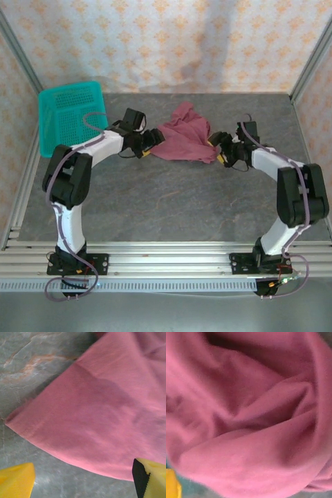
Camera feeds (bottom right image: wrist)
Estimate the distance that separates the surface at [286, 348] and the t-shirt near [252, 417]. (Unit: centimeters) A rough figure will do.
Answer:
4
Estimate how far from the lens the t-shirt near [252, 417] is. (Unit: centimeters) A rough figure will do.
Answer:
13
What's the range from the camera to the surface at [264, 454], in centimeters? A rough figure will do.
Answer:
11
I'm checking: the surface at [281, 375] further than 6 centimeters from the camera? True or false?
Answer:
True.
